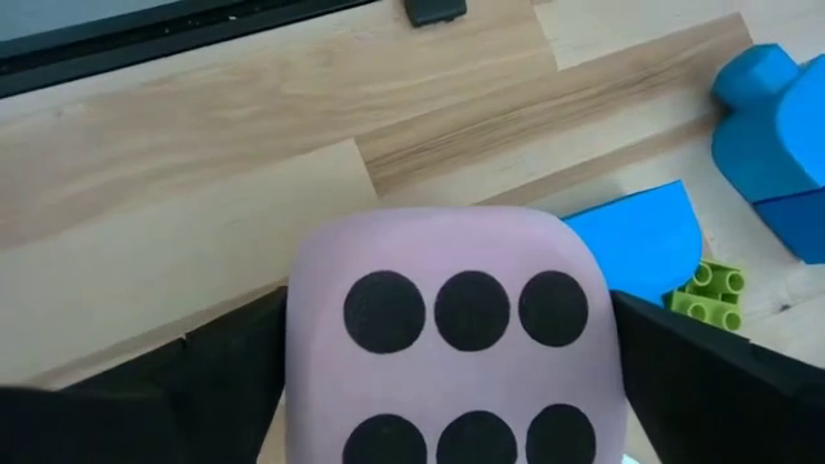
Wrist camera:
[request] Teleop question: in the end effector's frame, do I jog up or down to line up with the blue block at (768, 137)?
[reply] up
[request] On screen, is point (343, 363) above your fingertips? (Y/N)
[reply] N
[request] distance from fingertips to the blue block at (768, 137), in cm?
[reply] 16.5 centimeters
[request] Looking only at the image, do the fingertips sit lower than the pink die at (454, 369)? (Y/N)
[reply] N
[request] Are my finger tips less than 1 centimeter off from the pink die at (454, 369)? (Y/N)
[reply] N
